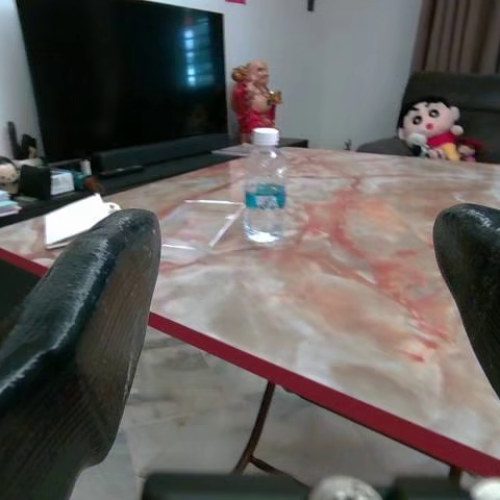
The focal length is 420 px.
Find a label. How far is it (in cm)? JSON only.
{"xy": [268, 197], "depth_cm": 49.5}
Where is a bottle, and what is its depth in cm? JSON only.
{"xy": [266, 164], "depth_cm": 48.7}
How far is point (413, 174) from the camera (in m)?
0.859
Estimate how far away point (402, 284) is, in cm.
41.4
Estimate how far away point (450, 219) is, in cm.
9.6
